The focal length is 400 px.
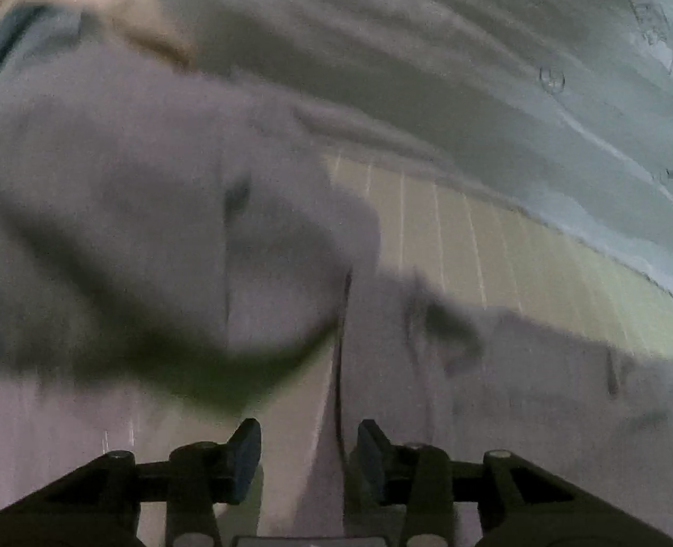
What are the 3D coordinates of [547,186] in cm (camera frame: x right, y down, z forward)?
(26.3, -11.6, 43.5)

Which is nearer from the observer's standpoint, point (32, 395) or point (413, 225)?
point (32, 395)

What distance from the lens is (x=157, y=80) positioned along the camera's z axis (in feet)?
0.628

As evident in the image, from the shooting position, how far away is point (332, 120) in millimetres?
433

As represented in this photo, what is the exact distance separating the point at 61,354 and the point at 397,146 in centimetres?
39.7

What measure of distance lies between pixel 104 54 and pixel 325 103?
277mm

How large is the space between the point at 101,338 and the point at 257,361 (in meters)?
0.086

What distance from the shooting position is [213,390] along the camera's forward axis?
0.656ft

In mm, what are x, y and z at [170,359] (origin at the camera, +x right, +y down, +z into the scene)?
(-94, 47, 206)

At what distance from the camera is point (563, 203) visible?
17.53 inches

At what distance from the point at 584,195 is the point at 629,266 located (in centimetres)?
13.5

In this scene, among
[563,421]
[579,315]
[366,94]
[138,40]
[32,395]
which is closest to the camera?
[32,395]

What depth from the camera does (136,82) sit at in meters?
0.176

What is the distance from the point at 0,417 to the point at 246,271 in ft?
0.547

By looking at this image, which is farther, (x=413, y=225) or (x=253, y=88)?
(x=253, y=88)

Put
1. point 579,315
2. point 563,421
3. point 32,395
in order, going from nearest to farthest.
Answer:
point 32,395, point 563,421, point 579,315

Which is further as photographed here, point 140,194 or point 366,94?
point 366,94

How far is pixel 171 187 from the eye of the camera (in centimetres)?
15.4

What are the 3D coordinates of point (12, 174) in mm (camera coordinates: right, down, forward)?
(-148, -54, 135)

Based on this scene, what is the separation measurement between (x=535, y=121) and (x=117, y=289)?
42.7cm

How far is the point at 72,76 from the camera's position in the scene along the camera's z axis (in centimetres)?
16.3

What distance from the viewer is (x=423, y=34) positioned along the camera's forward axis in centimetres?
33.9

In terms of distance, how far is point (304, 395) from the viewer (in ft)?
0.694
